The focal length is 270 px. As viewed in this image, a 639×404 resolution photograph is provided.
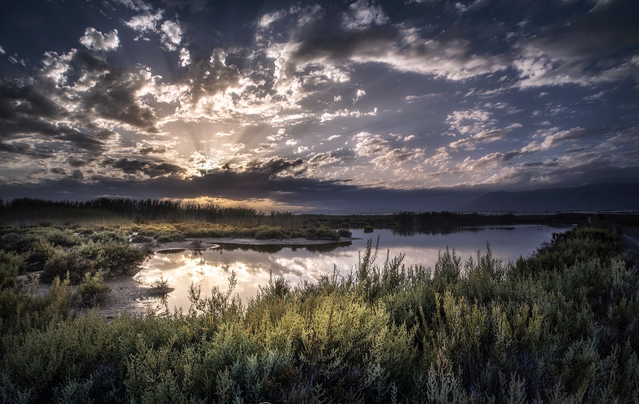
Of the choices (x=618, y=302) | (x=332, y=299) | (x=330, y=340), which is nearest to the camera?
(x=330, y=340)

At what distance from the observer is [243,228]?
23.7 m

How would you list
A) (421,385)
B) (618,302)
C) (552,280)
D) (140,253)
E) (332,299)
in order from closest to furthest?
(421,385)
(332,299)
(618,302)
(552,280)
(140,253)

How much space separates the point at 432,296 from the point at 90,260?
28.4 feet

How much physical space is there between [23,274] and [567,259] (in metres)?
14.2

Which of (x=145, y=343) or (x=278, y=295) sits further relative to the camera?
(x=278, y=295)

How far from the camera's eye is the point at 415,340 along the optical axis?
3.32 m

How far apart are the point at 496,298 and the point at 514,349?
1706 mm

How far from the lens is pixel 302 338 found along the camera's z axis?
237 centimetres

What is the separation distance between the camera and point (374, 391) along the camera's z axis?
7.43 ft

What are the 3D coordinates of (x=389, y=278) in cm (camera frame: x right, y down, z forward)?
(134, 147, 524)

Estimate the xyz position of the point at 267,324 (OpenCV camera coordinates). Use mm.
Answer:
(-525, 1237, 2764)

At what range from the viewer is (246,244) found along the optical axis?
16922 millimetres

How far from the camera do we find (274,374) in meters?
2.09

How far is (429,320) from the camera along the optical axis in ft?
12.5

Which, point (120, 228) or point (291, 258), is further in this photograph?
point (120, 228)

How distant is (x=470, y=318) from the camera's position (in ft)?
9.57

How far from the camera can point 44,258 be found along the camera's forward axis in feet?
27.1

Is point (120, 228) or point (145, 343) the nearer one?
point (145, 343)

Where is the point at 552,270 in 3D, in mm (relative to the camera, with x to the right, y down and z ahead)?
(5649, 1666, 6625)

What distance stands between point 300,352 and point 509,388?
5.07 ft

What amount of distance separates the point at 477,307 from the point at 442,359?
3.64 feet

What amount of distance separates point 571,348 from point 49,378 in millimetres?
4197
